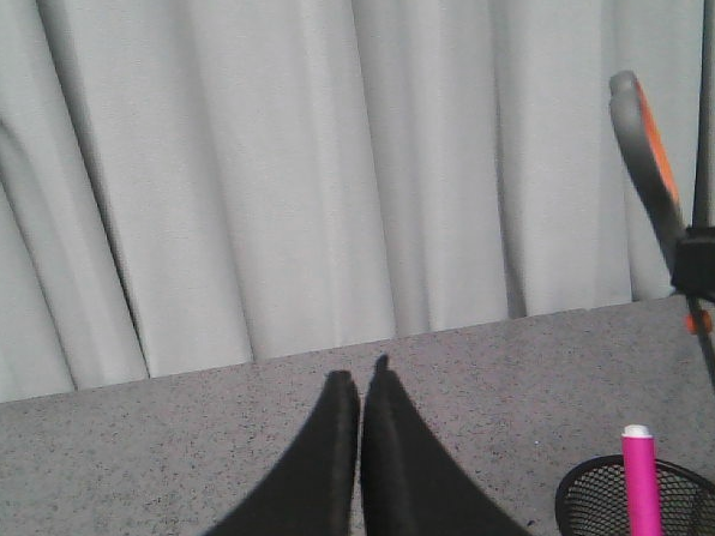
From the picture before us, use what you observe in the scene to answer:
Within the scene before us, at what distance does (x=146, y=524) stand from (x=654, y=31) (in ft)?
2.18

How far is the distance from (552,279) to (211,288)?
1.235 ft

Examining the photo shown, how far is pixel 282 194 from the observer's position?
60.7 cm

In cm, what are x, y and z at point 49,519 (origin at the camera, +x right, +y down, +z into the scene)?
(-22.9, 18.7, 45.3)

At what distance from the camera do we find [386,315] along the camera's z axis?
2.122 feet

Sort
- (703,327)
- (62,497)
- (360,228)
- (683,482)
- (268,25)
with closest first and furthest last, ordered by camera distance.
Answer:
(703,327) < (683,482) < (62,497) < (268,25) < (360,228)

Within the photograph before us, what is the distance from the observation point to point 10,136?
52.5cm

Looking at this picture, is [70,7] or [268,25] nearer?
[70,7]

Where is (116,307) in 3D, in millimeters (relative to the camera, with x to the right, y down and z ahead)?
(-234, 38, 583)

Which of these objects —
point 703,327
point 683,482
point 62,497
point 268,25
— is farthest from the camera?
point 268,25

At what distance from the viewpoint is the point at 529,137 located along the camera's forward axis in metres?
0.61

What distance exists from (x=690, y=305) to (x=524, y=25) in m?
0.40

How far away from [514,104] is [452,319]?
0.792ft

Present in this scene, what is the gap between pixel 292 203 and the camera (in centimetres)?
60.9

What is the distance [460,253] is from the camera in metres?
0.64

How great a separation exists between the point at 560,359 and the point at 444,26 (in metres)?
0.34

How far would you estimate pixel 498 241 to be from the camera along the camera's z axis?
652 millimetres

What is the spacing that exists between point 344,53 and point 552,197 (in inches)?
10.70

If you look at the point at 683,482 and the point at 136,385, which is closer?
the point at 683,482

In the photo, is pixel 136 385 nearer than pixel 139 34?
No

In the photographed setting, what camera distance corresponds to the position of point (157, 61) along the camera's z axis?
51.3 centimetres

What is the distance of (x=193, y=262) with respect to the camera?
581 millimetres

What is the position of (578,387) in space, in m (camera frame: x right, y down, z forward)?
(0.204, 0.110, 0.551)
